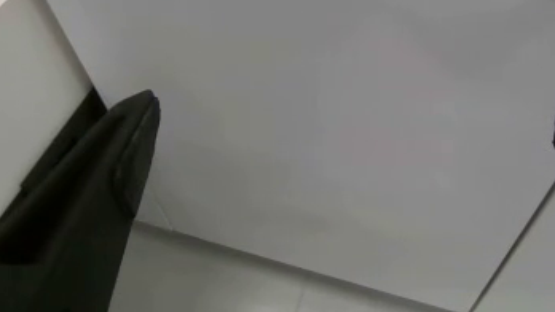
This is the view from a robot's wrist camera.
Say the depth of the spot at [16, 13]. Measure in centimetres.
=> Somewhere near 41.4 centimeters.
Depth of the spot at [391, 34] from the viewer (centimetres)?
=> About 30.4 centimeters.
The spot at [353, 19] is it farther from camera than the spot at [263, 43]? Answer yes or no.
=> No.
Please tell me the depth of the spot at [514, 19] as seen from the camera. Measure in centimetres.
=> Depth: 26.5 centimeters.
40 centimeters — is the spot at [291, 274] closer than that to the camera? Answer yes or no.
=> No.
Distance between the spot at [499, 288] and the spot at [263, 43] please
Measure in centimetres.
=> Estimated: 36.6 centimeters.
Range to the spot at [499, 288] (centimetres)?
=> Approximately 52.7 centimeters.
